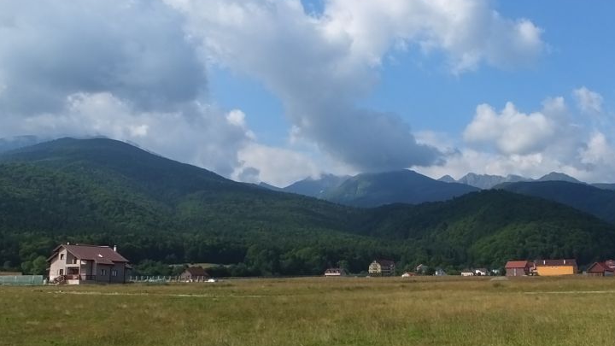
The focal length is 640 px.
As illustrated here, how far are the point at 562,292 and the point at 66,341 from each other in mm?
38573

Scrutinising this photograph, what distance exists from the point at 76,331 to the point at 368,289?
43599 millimetres

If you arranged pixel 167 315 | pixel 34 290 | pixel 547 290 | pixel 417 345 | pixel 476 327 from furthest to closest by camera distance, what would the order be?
pixel 34 290 → pixel 547 290 → pixel 167 315 → pixel 476 327 → pixel 417 345

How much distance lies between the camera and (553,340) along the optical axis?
1816 cm

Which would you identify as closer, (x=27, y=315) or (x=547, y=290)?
(x=27, y=315)

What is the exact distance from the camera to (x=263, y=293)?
60178mm

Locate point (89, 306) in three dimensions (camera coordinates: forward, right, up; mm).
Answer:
(40844, -13024, -8083)

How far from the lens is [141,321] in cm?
2990

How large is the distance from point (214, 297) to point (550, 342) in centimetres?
3660

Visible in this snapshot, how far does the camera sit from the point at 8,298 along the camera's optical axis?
50067mm

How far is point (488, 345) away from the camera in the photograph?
1788 cm

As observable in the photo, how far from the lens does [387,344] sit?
1966cm

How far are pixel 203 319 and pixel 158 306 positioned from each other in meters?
10.5

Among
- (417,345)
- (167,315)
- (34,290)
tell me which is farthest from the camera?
(34,290)

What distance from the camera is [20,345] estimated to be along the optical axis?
22.4 metres

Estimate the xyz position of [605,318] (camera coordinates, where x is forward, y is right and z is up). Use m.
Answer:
(24.11, 11.74, -5.76)

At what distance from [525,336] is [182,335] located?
40.2 feet

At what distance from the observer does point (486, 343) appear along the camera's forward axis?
1833 centimetres

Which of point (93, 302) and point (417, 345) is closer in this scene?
point (417, 345)

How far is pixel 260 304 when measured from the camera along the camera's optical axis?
40521 millimetres

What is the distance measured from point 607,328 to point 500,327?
371 cm

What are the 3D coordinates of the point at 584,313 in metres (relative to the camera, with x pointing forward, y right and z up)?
(26.13, 11.81, -6.04)

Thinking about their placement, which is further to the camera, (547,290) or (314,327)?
(547,290)
